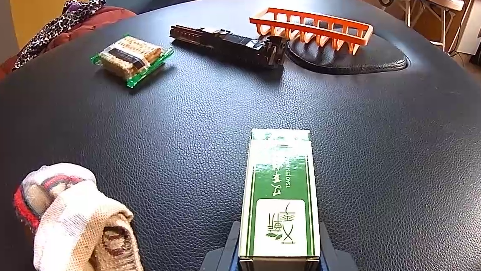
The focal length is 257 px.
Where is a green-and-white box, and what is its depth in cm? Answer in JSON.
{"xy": [280, 200], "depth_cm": 10.7}
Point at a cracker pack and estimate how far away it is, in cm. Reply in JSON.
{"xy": [132, 58], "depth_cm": 22.1}
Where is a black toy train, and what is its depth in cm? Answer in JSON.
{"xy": [228, 45], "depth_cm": 23.5}
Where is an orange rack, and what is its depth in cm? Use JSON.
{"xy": [312, 31], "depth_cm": 24.7}
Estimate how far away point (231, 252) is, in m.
0.095
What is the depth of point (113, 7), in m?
0.492
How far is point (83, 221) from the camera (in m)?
0.095
